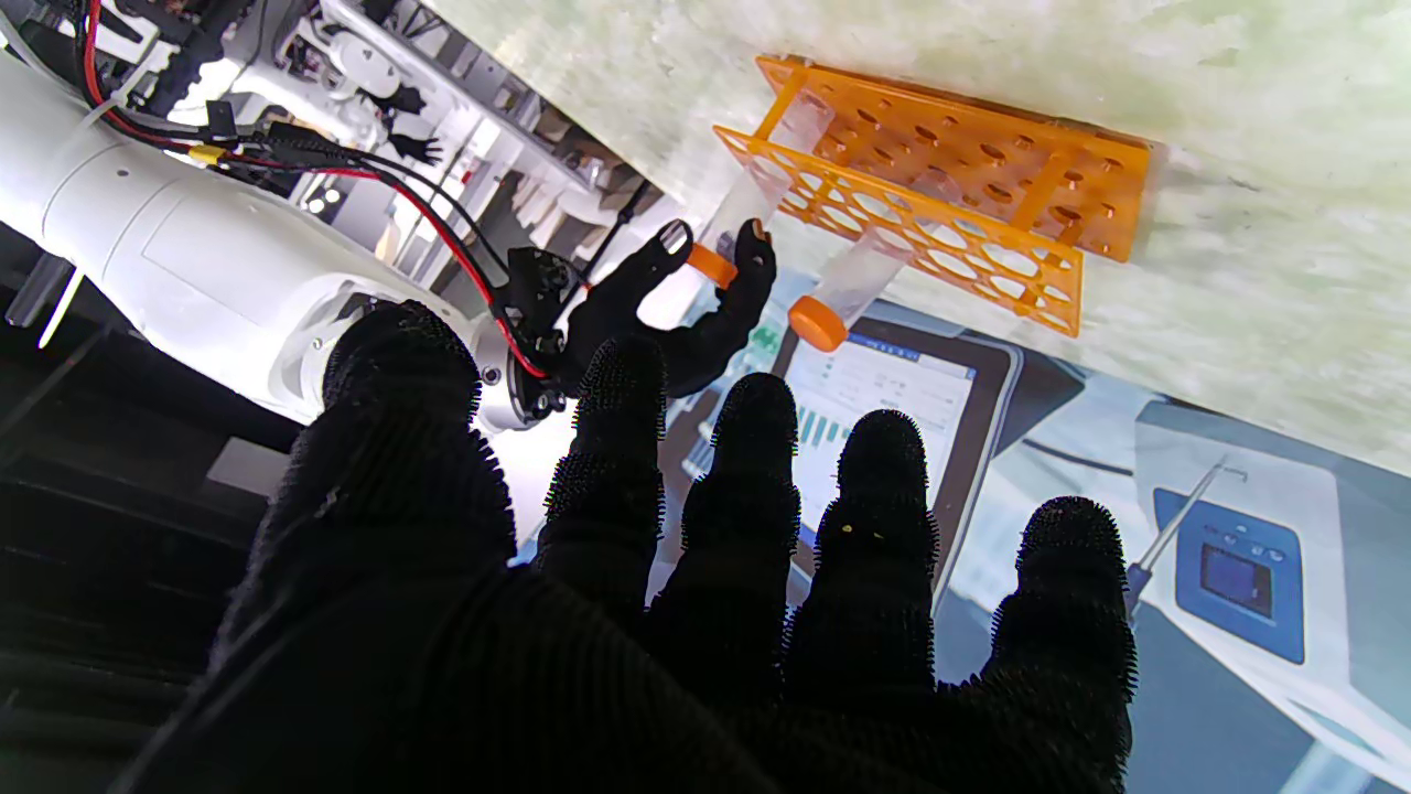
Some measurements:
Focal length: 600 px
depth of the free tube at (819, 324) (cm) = 31.9
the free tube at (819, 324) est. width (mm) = 33
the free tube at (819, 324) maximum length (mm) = 72
